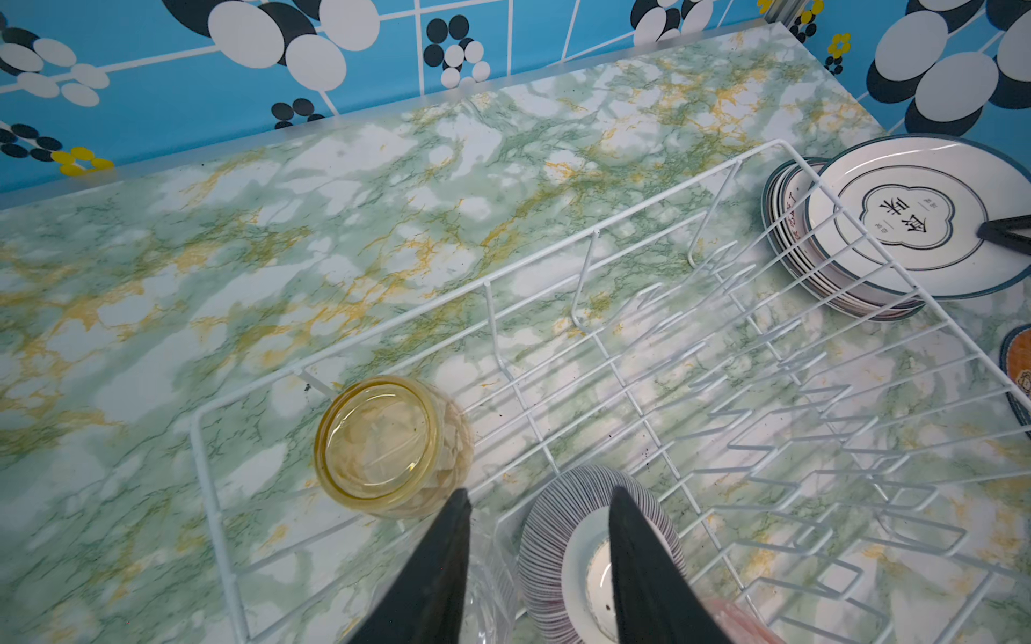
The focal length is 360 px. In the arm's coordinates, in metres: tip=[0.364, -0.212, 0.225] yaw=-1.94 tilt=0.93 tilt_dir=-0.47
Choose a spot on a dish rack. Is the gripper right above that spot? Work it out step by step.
Dish rack: pixel (900, 444)
Going straight down, the gripper lands at: (501, 494)
Gap right in the image: about 0.373 m
Gap up in the image: about 0.033 m
Image right, in the arm's axes = (cos(yaw), sin(yaw)) = (cos(-1.94), sin(-1.94)) = (-0.361, -0.933)
Image up, in the arm's axes = (-sin(yaw), cos(yaw)) = (0.933, -0.361)
Move = gap right * image right + gap up * image up = 0.373 * (-0.361, -0.933) + 0.033 * (0.933, -0.361) = (-0.104, -0.360) m
Goal = tip + move = (0.364, -0.212) + (-0.104, -0.360) = (0.260, -0.572) m
Distance to move = sqrt((-0.104)^2 + (-0.360)^2) = 0.375 m
Lined up (within 0.02 m)? 0.375 >= 0.02, so no
